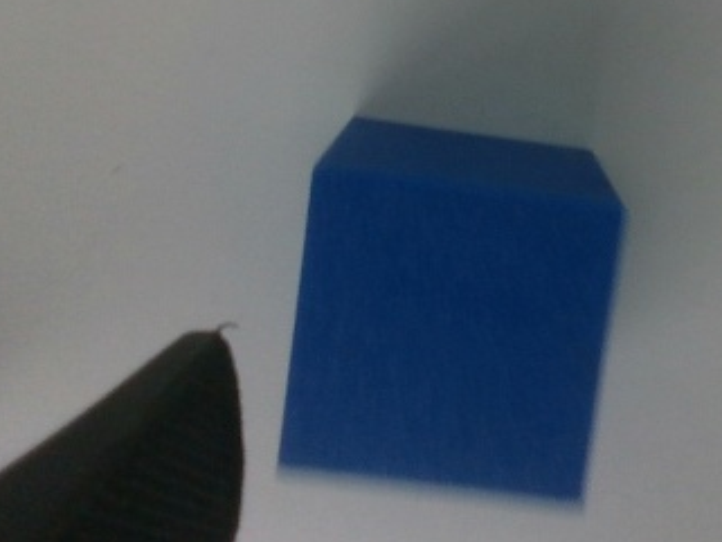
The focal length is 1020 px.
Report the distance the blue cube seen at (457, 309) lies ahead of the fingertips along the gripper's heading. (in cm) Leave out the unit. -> 4.6
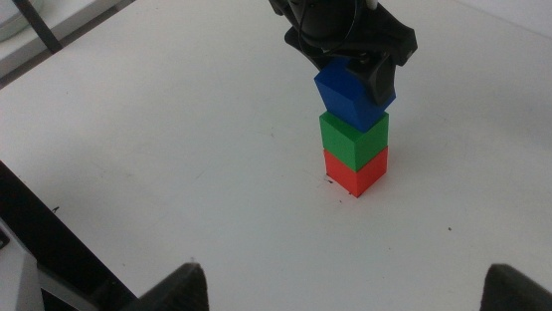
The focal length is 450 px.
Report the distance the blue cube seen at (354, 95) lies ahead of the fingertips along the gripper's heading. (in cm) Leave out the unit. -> 28.2
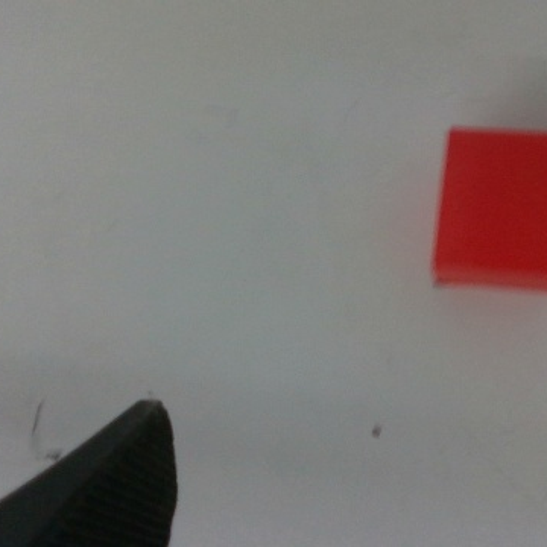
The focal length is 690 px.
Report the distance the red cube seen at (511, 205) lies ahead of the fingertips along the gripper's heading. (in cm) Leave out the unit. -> 13.7
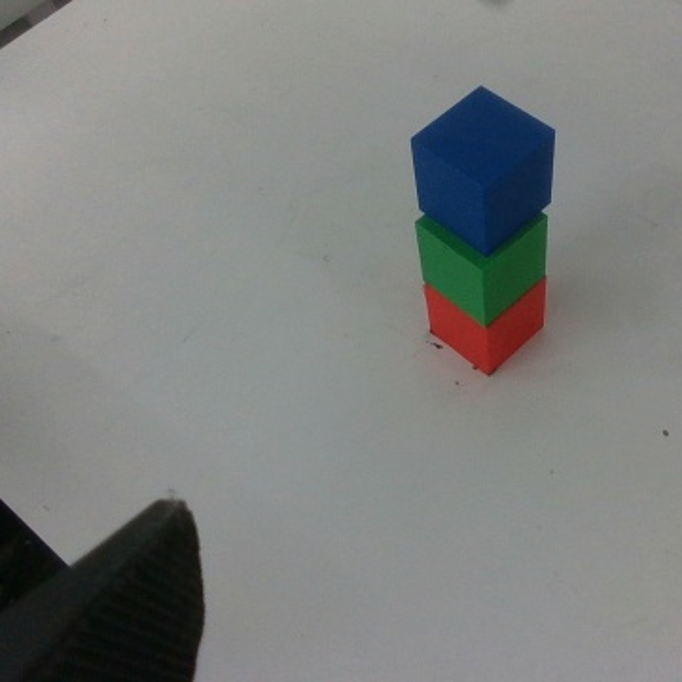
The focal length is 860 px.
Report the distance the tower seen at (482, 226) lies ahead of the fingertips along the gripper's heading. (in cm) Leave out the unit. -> 29.8
